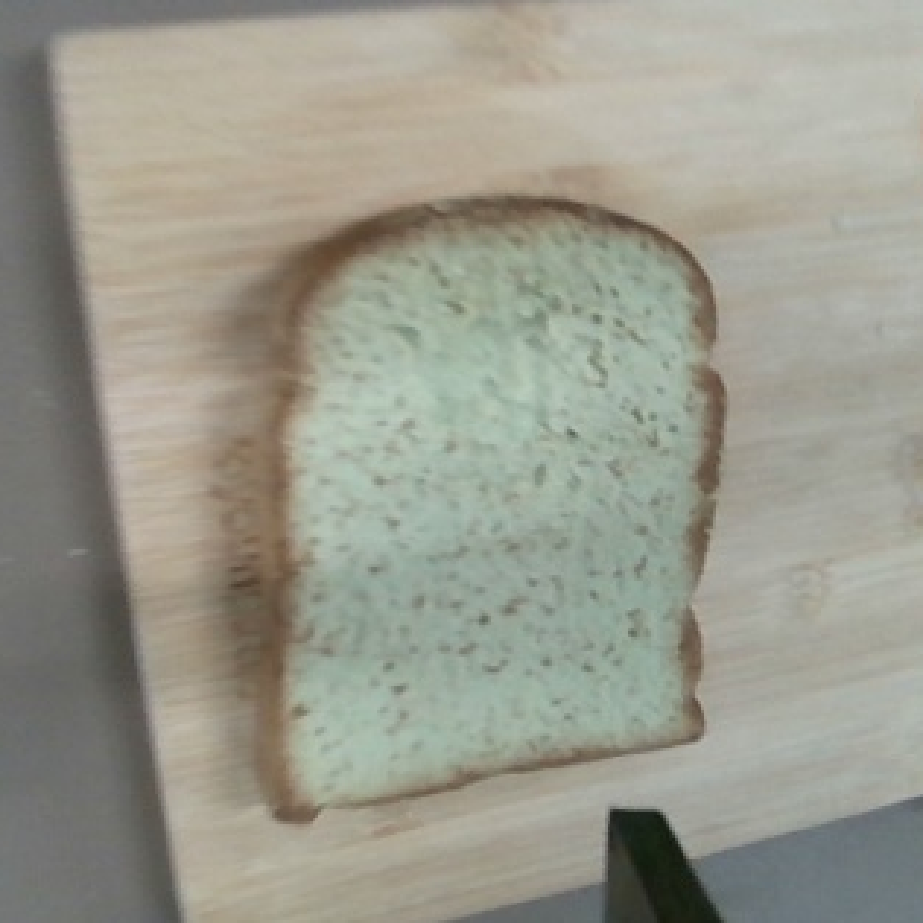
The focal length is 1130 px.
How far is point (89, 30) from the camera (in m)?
0.234
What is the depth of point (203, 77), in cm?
23.0
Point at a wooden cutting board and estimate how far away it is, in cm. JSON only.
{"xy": [746, 121], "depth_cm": 26.2}
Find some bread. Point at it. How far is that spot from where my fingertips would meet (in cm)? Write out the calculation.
Where the fingertips would meet: at (286, 837), depth: about 16.4 cm
Bread: at (500, 436), depth: about 25.5 cm
Ahead = object depth - fingertip depth = 25.5 - 16.4 = 9.1 cm
Right of the fingertips: about 4.2 cm
Down from the fingertips: about -5.7 cm
Total distance = sqrt(ahead^2 + right^2 + down^2) = sqrt(9.1^2 + 4.2^2 + (-5.7)^2) = 11.5 cm
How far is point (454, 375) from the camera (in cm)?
24.8
